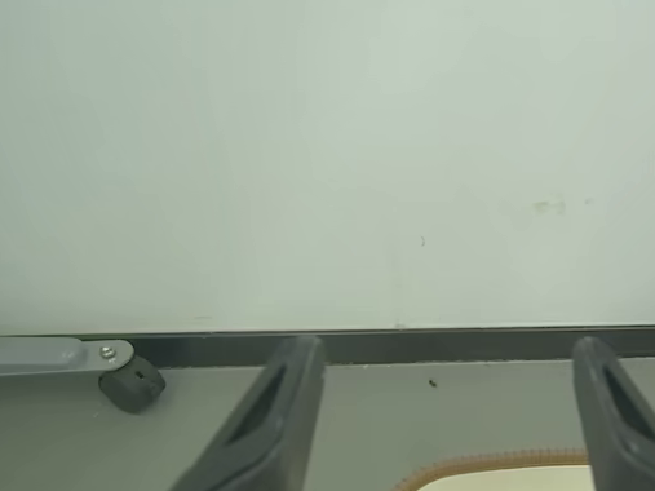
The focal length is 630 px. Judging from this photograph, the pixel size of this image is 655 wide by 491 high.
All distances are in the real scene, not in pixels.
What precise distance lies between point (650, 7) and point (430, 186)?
240 mm

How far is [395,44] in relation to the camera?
0.54 meters

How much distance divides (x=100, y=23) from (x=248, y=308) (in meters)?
0.29

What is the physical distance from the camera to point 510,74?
0.54 metres

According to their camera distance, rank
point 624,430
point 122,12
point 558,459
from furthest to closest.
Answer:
point 122,12 > point 558,459 > point 624,430

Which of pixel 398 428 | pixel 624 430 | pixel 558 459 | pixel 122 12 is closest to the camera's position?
pixel 624 430

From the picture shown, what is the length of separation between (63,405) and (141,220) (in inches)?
8.97

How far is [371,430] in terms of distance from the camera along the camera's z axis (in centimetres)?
63.3

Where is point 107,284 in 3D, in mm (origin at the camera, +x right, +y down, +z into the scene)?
(-221, 43, 686)

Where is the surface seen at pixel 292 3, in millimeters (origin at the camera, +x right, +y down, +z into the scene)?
(-24, -189, 532)

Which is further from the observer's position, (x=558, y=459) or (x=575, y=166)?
(x=575, y=166)

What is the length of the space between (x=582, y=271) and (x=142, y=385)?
47.7 centimetres

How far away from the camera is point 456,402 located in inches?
25.67

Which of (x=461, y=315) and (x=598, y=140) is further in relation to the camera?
(x=461, y=315)

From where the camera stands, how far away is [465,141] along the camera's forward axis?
0.58 metres

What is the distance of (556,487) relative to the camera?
42.7 cm

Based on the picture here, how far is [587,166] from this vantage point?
0.57 m

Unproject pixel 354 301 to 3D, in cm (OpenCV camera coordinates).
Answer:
(3.1, 6.1, 67.8)

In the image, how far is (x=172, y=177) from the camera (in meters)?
0.62

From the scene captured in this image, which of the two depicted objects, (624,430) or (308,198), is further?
(308,198)

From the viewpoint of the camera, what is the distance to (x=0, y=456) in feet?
2.13

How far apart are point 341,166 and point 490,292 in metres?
0.21

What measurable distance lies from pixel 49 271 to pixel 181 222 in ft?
0.50
